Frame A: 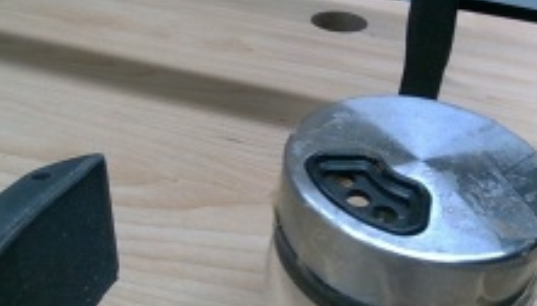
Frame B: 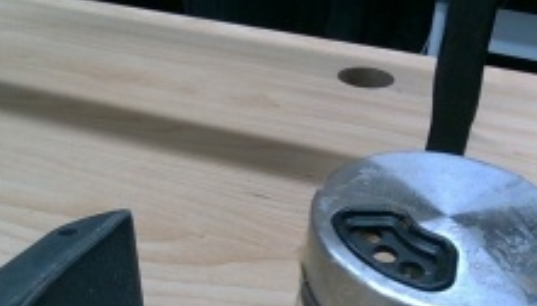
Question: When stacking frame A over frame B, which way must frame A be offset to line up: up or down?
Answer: down

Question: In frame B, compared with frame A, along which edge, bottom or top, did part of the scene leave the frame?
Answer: bottom

